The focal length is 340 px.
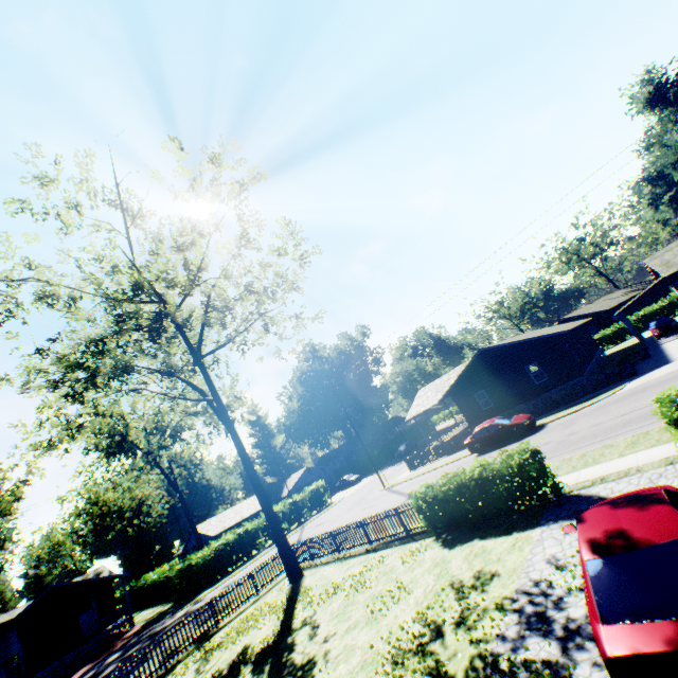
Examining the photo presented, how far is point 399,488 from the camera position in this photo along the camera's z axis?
27531mm

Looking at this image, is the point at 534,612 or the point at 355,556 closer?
the point at 534,612

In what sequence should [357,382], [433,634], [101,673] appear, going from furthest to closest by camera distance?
1. [357,382]
2. [101,673]
3. [433,634]

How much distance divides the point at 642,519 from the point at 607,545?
25.0 inches

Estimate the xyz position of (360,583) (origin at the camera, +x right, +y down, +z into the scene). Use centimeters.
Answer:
(82, 917, 1273)

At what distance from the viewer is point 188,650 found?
16.1 metres

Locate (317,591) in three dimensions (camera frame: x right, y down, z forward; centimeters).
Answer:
(-93, 1081, 1451)

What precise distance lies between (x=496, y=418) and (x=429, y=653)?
751 inches

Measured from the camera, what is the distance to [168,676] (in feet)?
46.5

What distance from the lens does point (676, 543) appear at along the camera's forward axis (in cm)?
421

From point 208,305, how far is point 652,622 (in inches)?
731

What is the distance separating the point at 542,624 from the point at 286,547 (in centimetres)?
1493

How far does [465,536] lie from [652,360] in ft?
70.4

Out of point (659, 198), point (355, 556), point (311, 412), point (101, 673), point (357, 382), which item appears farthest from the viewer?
point (311, 412)

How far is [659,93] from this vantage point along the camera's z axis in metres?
40.4

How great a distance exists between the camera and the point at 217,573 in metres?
32.4

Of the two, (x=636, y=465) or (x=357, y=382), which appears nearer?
(x=636, y=465)

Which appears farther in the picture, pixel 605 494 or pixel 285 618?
pixel 285 618

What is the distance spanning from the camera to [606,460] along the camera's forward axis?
37.7 feet

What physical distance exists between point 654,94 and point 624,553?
2348 inches

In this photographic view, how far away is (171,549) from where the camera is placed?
71.1 meters

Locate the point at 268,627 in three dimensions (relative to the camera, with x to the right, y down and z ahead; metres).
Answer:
(-2.80, 11.49, 13.49)

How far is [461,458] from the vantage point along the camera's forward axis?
25984 millimetres
